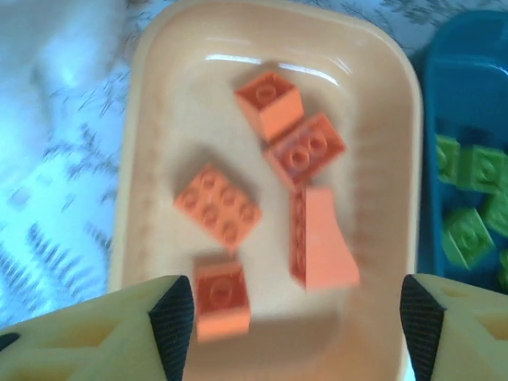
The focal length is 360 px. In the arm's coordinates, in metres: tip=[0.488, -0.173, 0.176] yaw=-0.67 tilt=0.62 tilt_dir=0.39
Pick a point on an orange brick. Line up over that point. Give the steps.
Orange brick: pixel (211, 200)
Going straight down, the gripper lands at: (223, 232)
Error right in the image: about -0.007 m
Error up in the image: about 0.020 m
Image right, in the arm's axes = (cos(yaw), sin(yaw)) = (cos(-0.67), sin(-0.67)) = (0.784, -0.621)
Image up, in the arm's axes = (-sin(yaw), cos(yaw)) = (0.621, 0.784)
Move = error right * image right + error up * image up = -0.007 * (0.784, -0.621) + 0.020 * (0.621, 0.784) = (0.007, 0.020) m
Target = tip + move = (0.488, -0.173) + (0.007, 0.020) = (0.495, -0.153) m
Distance to move = sqrt(0.007^2 + 0.020^2) = 0.021 m
Already lined up (within 0.02 m)? 0.021 >= 0.02, so no
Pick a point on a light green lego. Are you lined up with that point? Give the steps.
Light green lego: pixel (467, 242)
Going straight down, the gripper lands at: (223, 232)
Error right in the image: about 0.187 m
Error up in the image: about -0.017 m
Image right, in the arm's axes = (cos(yaw), sin(yaw)) = (cos(-0.67), sin(-0.67)) = (0.784, -0.621)
Image up, in the arm's axes = (-sin(yaw), cos(yaw)) = (0.621, 0.784)
Move = error right * image right + error up * image up = 0.187 * (0.784, -0.621) + (-0.017) * (0.621, 0.784) = (0.136, -0.129) m
Target = tip + move = (0.488, -0.173) + (0.136, -0.129) = (0.624, -0.302) m
Distance to move = sqrt(0.136^2 + (-0.129)^2) = 0.187 m
Lined up (within 0.02 m)? 0.187 >= 0.02, so no
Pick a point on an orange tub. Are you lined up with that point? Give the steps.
Orange tub: pixel (214, 40)
Going straight down, the gripper lands at: (223, 232)
Error right in the image: about -0.007 m
Error up in the image: about 0.118 m
Image right, in the arm's axes = (cos(yaw), sin(yaw)) = (cos(-0.67), sin(-0.67)) = (0.784, -0.621)
Image up, in the arm's axes = (-sin(yaw), cos(yaw)) = (0.621, 0.784)
Move = error right * image right + error up * image up = -0.007 * (0.784, -0.621) + 0.118 * (0.621, 0.784) = (0.068, 0.097) m
Target = tip + move = (0.488, -0.173) + (0.068, 0.097) = (0.556, -0.076) m
Distance to move = sqrt(0.068^2 + 0.097^2) = 0.118 m
Lined up (within 0.02 m)? 0.118 >= 0.02, so no
